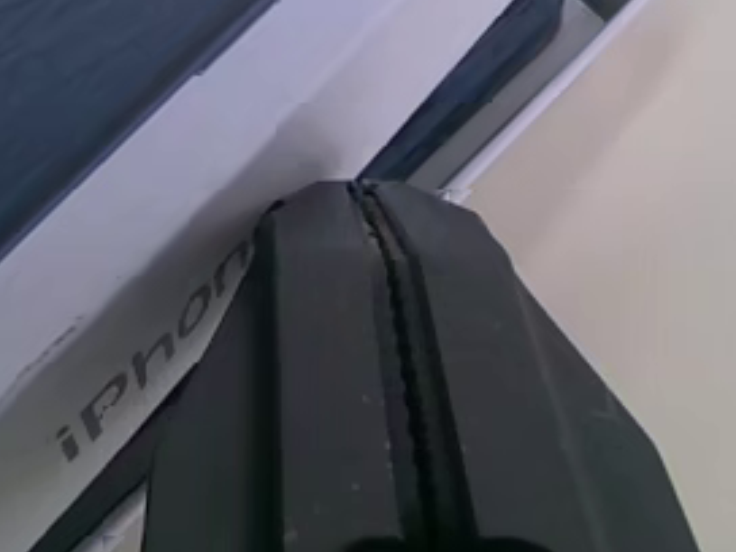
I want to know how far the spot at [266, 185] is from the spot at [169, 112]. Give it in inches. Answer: 0.4
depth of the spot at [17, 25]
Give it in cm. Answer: 8.6
